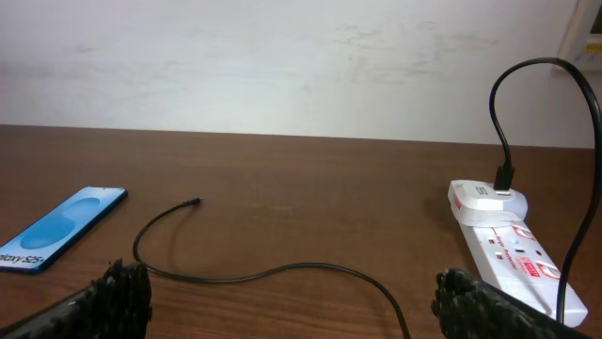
### Starting at the white adapter at pixel (514, 265) and applying the offset to the phone at pixel (36, 248) twice, on which side of the phone at pixel (36, 248) do you land, left or right?
left

### If a sheet slid horizontally across the camera's lens and covered the white adapter at pixel (514, 265) before the phone at pixel (36, 248), which side did it come in from, right or left?
right

